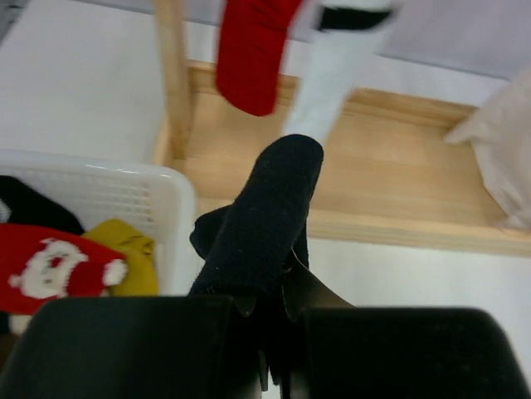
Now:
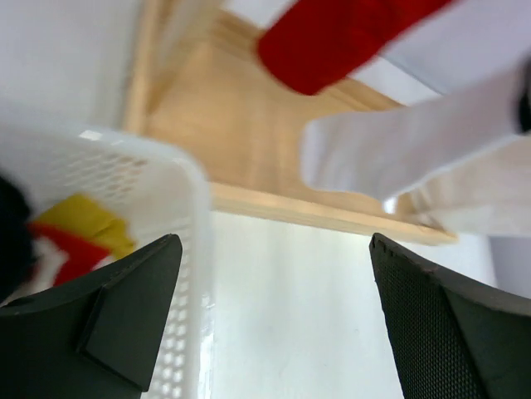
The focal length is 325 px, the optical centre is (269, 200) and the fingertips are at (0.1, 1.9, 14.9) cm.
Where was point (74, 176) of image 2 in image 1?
[106, 203]
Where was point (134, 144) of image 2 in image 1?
[132, 168]
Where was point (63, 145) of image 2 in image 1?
[80, 174]
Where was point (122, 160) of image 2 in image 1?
[129, 183]
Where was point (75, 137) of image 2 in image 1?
[85, 167]
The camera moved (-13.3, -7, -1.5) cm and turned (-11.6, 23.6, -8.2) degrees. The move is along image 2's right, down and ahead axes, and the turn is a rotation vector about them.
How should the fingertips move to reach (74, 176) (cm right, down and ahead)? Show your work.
Same point in image 1: (106, 203)
Lens distortion: small
Corrected for the turn = (106, 203) rotated by (11.6, -23.6, 8.2) degrees = (-125, 76)
Parallax in x = -125 − 74 = -199 px
Pixels from centre = -125 − 269 = -394 px
Depth = (focal length × move right − pixels from centre × move ahead) ÷ parallax = (325 × (-13.3) − (-394) × (-1.5)) ÷ (-199) = (-4322.5 − 591) ÷ (-199) = -4913.5 ÷ (-199) = 24.7 cm
Right of the camera ≈ -15.0 cm
Down from the camera ≈ -1.8 cm
From the fingertips = (right, down, depth) − fingertips = (-15.0, -1.8, 24.7) − (0.1, 1.9, 14.9) = (-15.1, -3.7, 9.8) cm
Would closing now pinch that exact spot? no
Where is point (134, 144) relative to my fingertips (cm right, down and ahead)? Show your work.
Same point in image 1: (132, 168)
Lens distortion: small
Corrected for the turn = (132, 168) rotated by (11.6, -23.6, 8.2) degrees = (-74, 35)
Parallax in x = -74 − 134 = -208 px
Pixels from centre = -74 − 269 = -343 px
Depth = (focal length × move right − pixels from centre × move ahead) ÷ parallax = (325 × (-13.3) − (-343) × (-1.5)) ÷ (-208) = (-4322.5 − 514.5) ÷ (-208) = -4837 ÷ (-208) = 23.3 cm
Right of the camera = (x − centre x) × depth ÷ focal length = (134 − 269) × 23.3 ÷ 325 = -9.7 cm
Down from the camera = (y − centre y) × depth ÷ focal length = (144 − 200) × 23.3 ÷ 325 = -4.0 cm
From the fingertips = (right, down, depth) − fingertips = (-9.7, -4.0, 23.3) − (0.1, 1.9, 14.9) = (-9.8, -5.9, 8.4) cm
Would closing now pinch that exact spot? no
